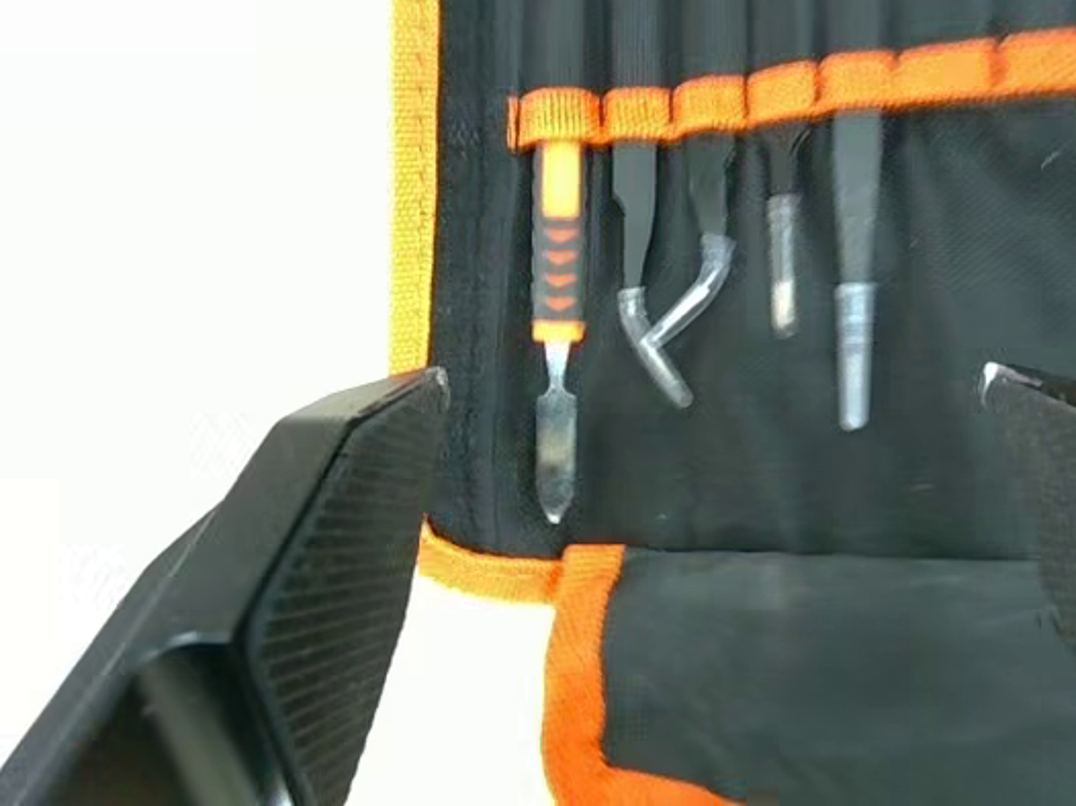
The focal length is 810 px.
Operator: How far is the orange-striped handle at pixel <559, 162> from me, looking through this camera (millimeters)? No need to be exact. Just the number.
Robot: 160
Operator: Along its longest axis, how long is the orange-striped handle at pixel <559, 162> (millimeters)? No need to be exact. Just the number.
Robot: 40
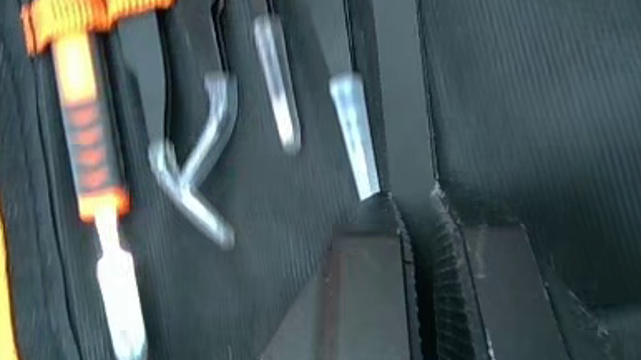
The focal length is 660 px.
Operator: How far is the orange-striped handle at pixel <80, 70> from me, looking through this camera (millimeters)? No need to be exact. Just the number.
Robot: 133
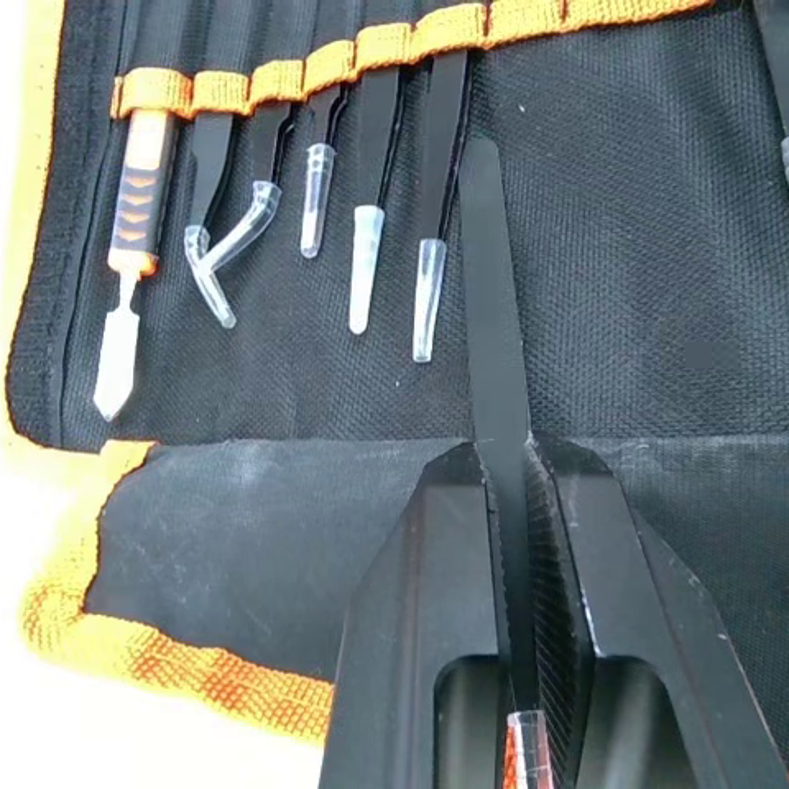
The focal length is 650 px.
Operator: How far is the orange-striped handle at pixel <150, 138> from me, looking through this camera (millimeters)? No need to be exact. Just the number.
Robot: 153
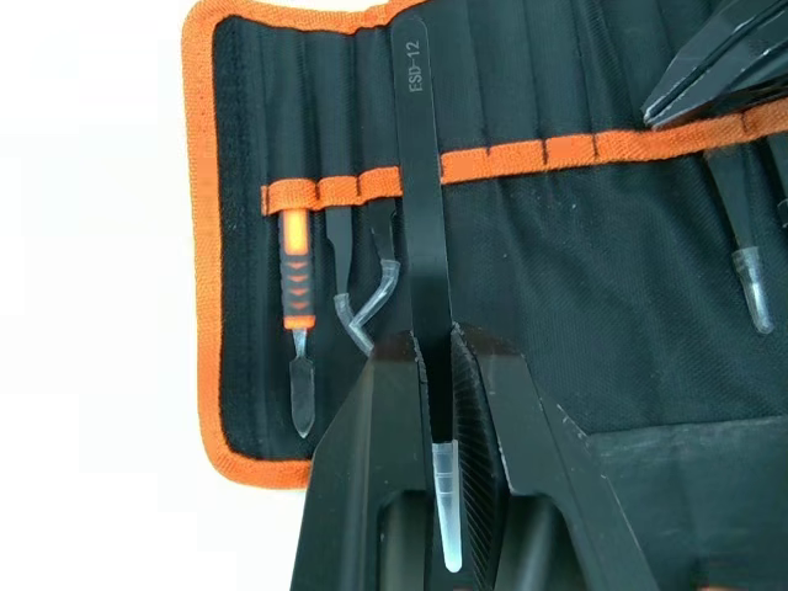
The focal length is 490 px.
Operator: How far is the orange-striped handle at pixel <293, 221> from me, looking through this camera (millimeters)? No need to be exact. Just the number.
Robot: 161
